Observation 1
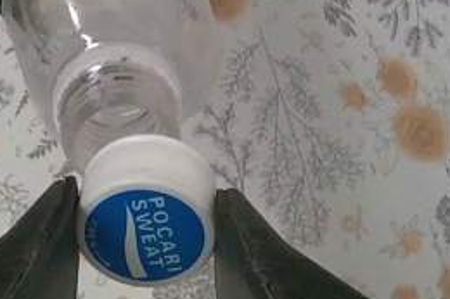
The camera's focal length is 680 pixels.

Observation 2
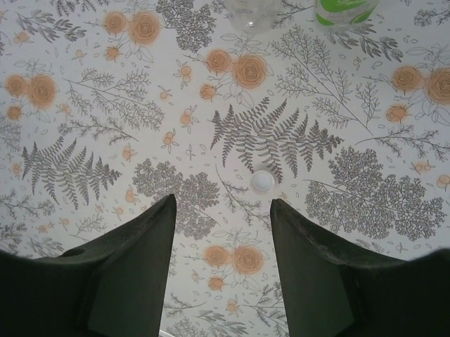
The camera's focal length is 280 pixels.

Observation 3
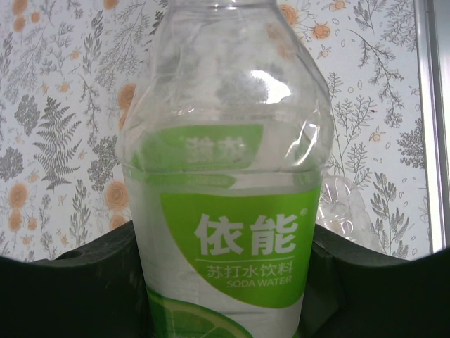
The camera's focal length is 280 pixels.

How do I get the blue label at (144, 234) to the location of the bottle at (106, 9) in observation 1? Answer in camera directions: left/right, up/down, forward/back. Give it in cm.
1.1 centimeters to the left, then 5.0 centimeters up, then 4.1 centimeters forward
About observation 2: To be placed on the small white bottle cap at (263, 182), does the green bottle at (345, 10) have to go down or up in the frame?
down
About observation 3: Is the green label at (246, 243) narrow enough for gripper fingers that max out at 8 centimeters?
yes
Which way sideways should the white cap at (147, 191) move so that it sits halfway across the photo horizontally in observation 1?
right
